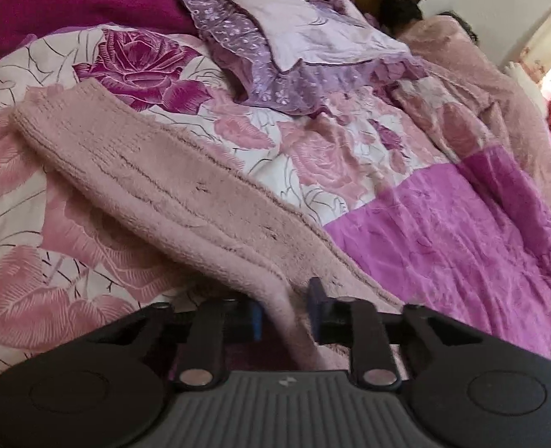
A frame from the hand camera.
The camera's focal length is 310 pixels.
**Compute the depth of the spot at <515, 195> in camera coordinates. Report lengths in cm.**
~49.7 centimeters

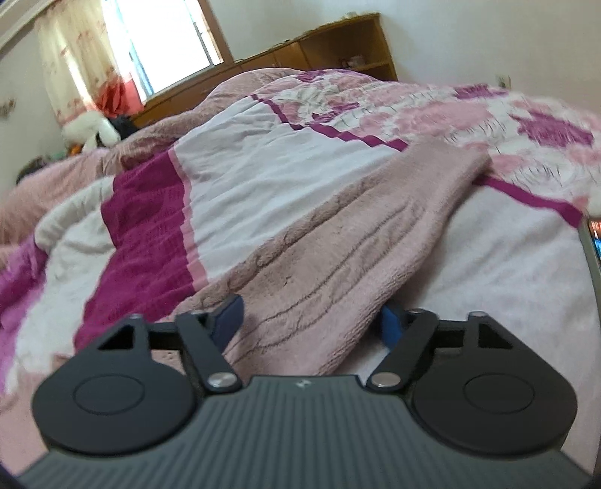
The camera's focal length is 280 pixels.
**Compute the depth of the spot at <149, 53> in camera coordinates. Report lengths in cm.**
~191.5 centimeters

